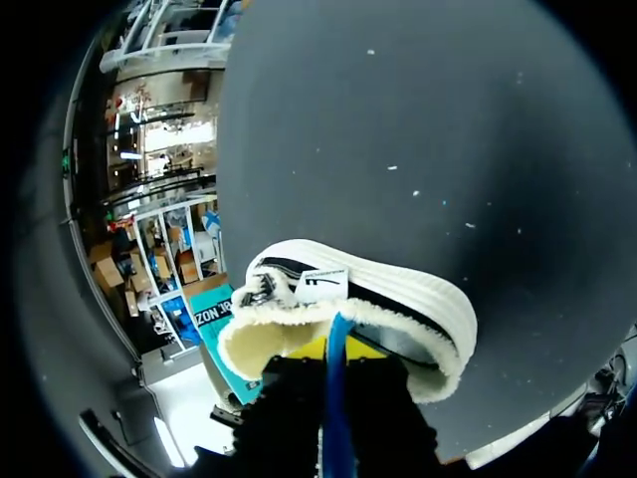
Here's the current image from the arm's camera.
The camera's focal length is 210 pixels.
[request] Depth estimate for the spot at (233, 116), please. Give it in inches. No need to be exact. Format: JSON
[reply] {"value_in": 12}
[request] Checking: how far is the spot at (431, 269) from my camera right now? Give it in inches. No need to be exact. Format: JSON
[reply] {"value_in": 5}
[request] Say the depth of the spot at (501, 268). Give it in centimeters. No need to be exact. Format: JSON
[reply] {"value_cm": 9}
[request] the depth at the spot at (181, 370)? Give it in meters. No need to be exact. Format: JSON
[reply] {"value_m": 2.54}
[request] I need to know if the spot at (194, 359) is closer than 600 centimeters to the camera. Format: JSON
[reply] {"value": true}
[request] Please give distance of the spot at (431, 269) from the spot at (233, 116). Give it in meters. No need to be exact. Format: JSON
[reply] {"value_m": 0.40}
